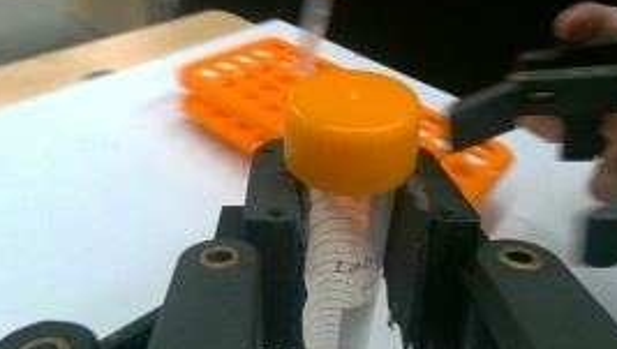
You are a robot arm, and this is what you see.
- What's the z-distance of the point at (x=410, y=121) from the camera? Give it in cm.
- Close to 8.6 cm.
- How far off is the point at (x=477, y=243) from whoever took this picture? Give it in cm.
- Maybe 8.1 cm.
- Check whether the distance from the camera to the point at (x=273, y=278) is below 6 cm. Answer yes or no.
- no
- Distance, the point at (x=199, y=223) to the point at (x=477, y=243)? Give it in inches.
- About 10.5 in apart.
